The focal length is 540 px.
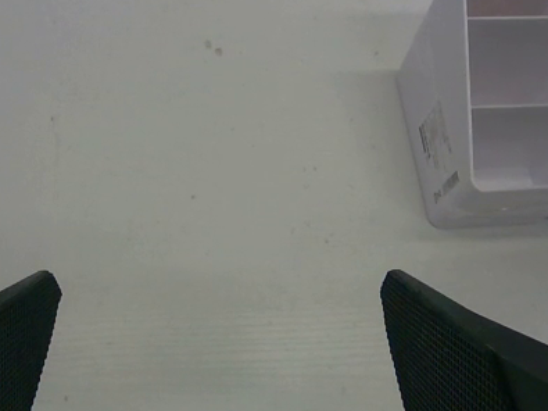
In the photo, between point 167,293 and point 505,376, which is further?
point 167,293

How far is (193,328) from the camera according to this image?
0.36 m

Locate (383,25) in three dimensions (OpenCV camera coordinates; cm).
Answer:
(9.5, -15.6, 47.9)

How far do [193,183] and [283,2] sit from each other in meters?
0.19

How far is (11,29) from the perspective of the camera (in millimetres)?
431

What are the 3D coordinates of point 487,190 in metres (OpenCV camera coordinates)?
(0.133, -0.009, 0.345)

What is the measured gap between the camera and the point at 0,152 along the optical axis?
38.8 centimetres

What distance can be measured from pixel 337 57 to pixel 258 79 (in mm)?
72

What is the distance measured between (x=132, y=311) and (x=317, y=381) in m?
0.13

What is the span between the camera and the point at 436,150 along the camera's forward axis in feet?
1.27

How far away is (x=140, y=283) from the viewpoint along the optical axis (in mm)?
363

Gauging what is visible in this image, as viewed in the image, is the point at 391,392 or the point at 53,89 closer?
the point at 391,392

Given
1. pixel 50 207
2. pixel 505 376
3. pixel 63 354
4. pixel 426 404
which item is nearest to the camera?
pixel 505 376

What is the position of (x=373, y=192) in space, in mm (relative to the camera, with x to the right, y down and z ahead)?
(75, -10, 414)

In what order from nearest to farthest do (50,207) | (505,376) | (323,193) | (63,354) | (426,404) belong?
(505,376), (426,404), (63,354), (50,207), (323,193)

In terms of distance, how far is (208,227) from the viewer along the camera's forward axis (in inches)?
15.19

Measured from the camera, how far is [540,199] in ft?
1.21

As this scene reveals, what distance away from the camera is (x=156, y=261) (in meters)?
0.37

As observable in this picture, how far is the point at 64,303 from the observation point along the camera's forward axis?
351 millimetres

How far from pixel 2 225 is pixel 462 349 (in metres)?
0.35

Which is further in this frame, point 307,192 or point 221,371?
point 307,192

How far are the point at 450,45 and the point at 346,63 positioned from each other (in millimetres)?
115

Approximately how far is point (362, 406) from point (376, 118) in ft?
0.72
